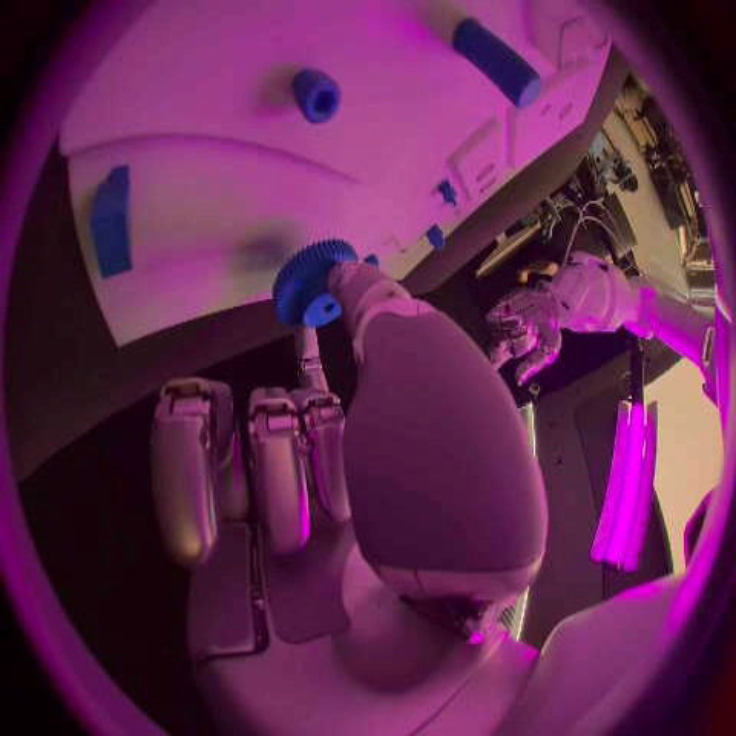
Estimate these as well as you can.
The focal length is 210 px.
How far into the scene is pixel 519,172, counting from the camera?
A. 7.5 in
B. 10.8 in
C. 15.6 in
A
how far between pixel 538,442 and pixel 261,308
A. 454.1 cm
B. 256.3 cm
B
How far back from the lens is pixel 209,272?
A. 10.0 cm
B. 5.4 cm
A
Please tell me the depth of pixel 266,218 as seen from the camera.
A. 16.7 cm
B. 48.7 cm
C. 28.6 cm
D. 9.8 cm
D
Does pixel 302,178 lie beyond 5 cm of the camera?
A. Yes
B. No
A
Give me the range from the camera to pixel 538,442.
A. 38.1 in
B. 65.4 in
B
